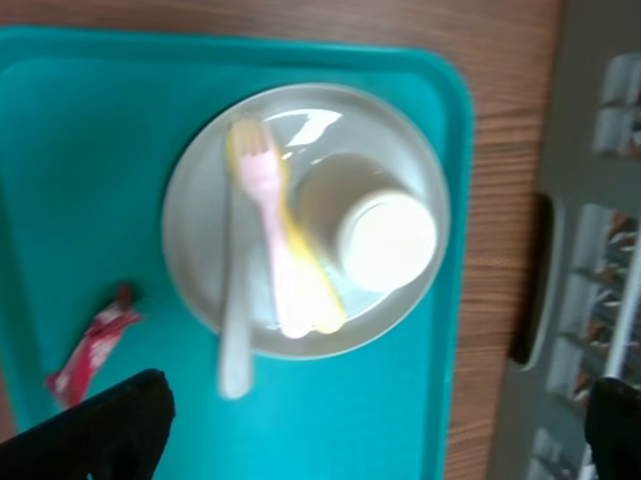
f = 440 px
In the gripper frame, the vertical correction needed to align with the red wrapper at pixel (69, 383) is 13 centimetres down.
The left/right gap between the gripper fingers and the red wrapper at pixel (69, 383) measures 20 centimetres to the left.
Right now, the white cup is 13 centimetres from the gripper tips.
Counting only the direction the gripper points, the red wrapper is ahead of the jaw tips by 14 centimetres.
